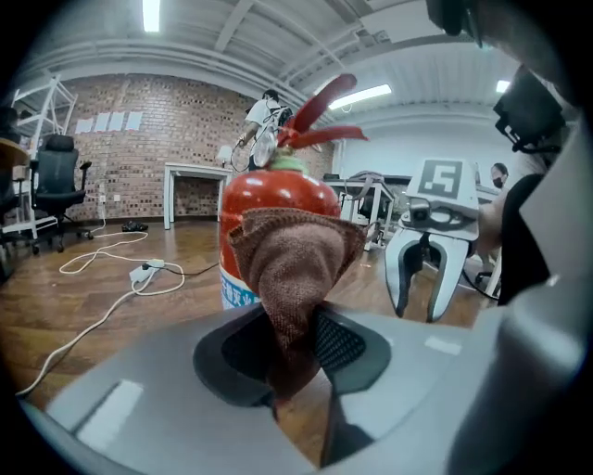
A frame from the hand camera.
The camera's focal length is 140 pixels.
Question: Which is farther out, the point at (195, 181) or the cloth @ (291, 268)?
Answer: My answer is the point at (195, 181).

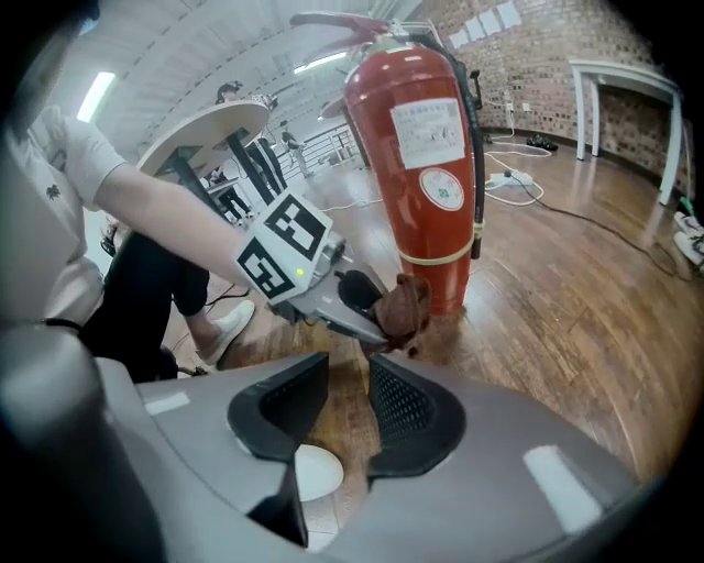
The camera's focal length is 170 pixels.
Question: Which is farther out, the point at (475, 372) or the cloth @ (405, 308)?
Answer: My answer is the point at (475, 372).

